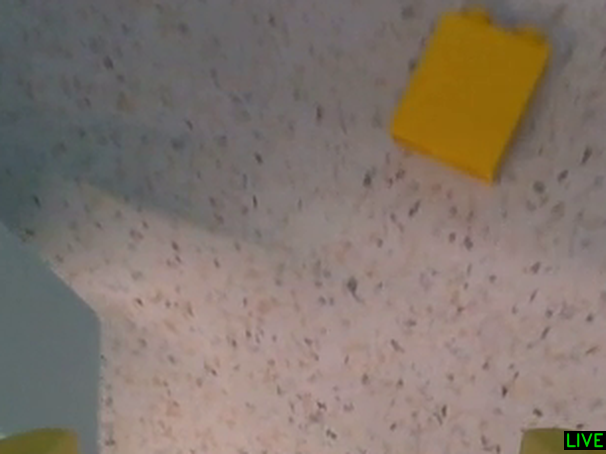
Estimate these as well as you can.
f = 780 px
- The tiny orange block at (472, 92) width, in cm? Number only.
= 3.2
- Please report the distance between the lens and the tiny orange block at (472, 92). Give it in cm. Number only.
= 21.1
